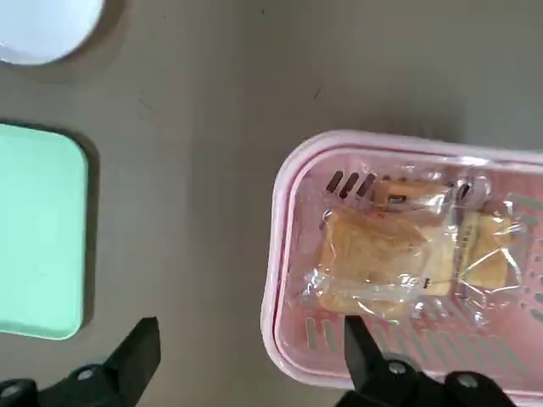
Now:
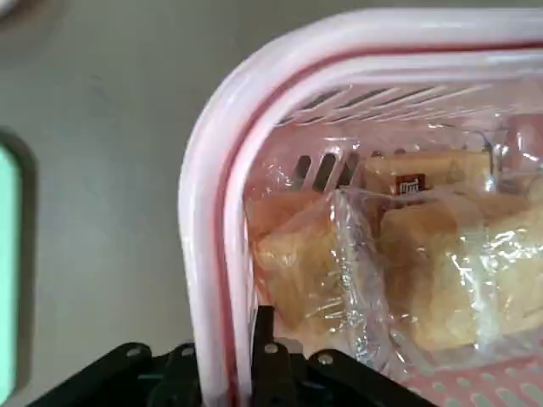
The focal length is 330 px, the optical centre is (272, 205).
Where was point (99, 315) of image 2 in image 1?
[144, 268]
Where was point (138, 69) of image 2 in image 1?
[172, 86]
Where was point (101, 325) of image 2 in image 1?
[145, 276]
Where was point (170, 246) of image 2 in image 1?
[197, 215]
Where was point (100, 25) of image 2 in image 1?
[145, 55]
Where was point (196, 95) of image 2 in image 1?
[214, 104]
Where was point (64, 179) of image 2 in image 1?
[118, 167]
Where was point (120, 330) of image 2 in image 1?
[159, 279]
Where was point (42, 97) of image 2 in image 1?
[103, 108]
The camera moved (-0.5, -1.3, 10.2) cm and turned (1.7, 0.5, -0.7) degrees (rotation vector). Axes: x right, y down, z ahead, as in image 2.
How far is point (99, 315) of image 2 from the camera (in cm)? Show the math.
In image 1: (144, 268)
Lens distortion: small
With the camera's turn undone = (144, 268) rotated by (-1.7, -0.5, 0.7) degrees = (139, 277)
Disparity in x = 139 - 99 = 40 px
Pixels from centre = 139 - 272 = -133 px
Depth = (focal length · move right - pixels from centre · move ahead) / disparity = (330 · (-0.5) - (-133) · 10.2) / 40 = (-165 - (-1356.6)) / 40 = 1191.6 / 40 = 29.8 cm
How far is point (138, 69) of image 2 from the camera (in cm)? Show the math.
In image 1: (172, 86)
Lens distortion: small
With the camera's turn undone = (172, 86) rotated by (-1.7, -0.5, 0.7) degrees = (171, 95)
Disparity in x = 171 - 138 = 33 px
Pixels from centre = 171 - 272 = -101 px
Depth = (focal length · move right - pixels from centre · move ahead) / disparity = (330 · (-0.5) - (-101) · 10.2) / 33 = (-165 - (-1030.2)) / 33 = 865.2 / 33 = 26.2 cm
